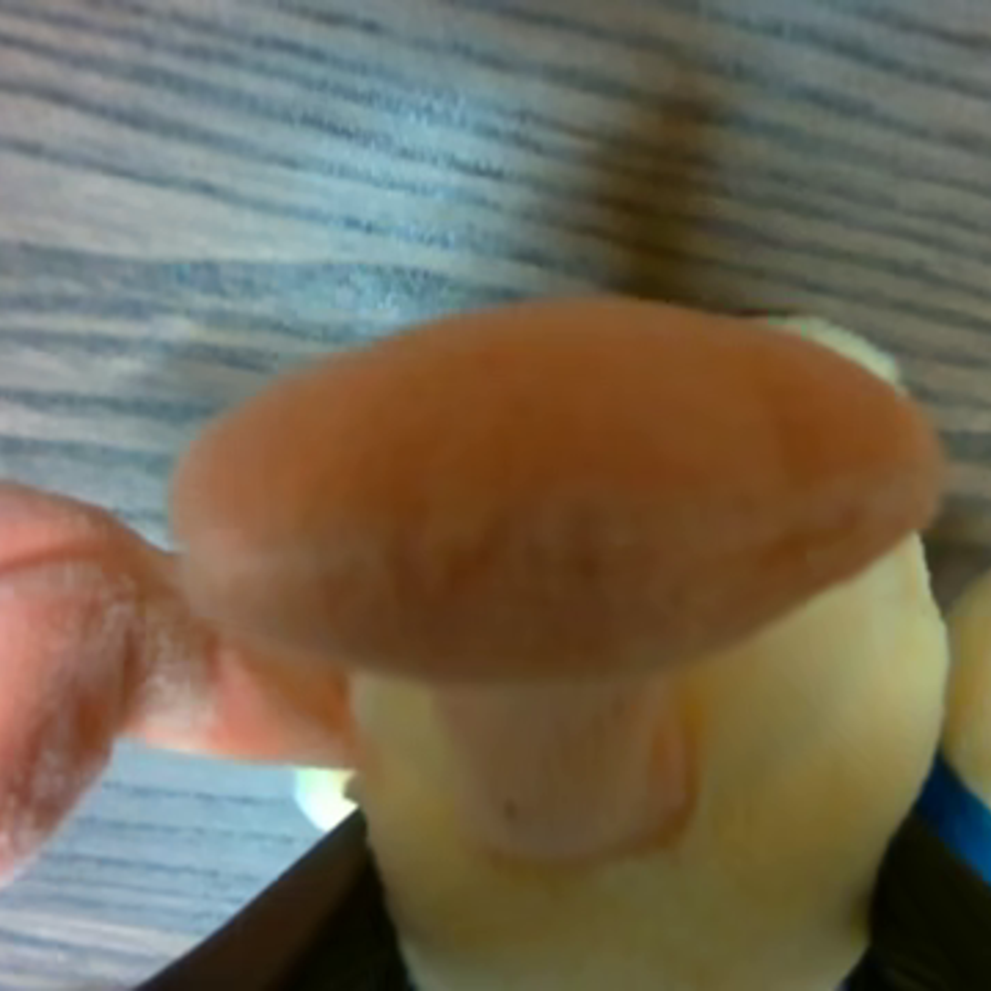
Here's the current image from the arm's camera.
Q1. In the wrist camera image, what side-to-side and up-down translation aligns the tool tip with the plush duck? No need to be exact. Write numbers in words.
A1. left one centimetre, then up four centimetres

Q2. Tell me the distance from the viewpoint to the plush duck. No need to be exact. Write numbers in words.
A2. six centimetres

